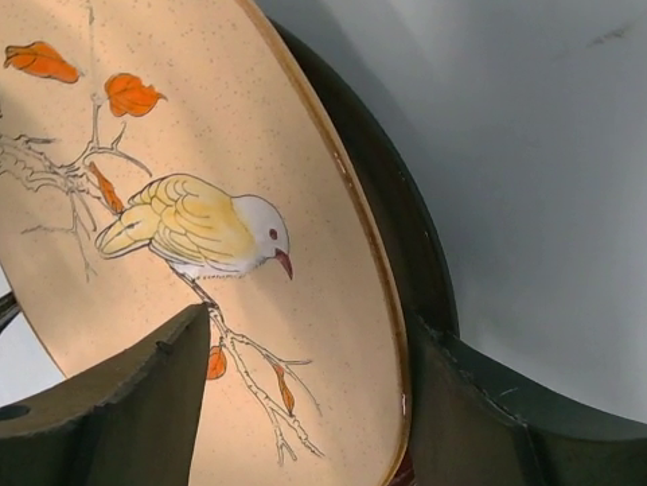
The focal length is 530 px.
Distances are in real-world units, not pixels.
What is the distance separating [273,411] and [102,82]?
0.364ft

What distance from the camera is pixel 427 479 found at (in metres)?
0.109

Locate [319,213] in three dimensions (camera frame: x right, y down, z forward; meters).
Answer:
(-0.001, -0.007, 0.125)

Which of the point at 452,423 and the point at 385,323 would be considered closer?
the point at 452,423

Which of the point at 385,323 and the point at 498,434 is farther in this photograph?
the point at 385,323

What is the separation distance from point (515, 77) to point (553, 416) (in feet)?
0.253

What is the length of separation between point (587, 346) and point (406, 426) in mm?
50

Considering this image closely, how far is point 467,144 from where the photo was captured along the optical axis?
0.428 feet

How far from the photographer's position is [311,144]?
120 mm

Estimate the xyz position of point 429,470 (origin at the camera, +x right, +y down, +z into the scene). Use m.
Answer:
(0.022, 0.047, 0.107)

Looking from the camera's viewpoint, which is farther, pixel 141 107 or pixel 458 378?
pixel 141 107

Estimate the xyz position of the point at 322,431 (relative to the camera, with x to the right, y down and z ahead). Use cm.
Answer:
(0.0, 5.4, 14.9)

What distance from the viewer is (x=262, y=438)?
16.7cm

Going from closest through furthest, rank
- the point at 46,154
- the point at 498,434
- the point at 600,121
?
the point at 498,434 → the point at 600,121 → the point at 46,154

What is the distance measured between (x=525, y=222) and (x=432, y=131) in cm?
3.2

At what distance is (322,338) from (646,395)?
0.265ft

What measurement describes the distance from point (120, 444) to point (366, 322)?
0.213ft

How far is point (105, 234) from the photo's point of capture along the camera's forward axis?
0.596 ft

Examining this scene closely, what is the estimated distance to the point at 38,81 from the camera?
0.558 ft

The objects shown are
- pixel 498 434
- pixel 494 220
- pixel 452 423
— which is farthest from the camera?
pixel 494 220

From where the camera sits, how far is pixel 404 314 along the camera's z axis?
133mm

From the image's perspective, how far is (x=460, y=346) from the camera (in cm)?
10.9

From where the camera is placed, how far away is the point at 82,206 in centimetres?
18.4
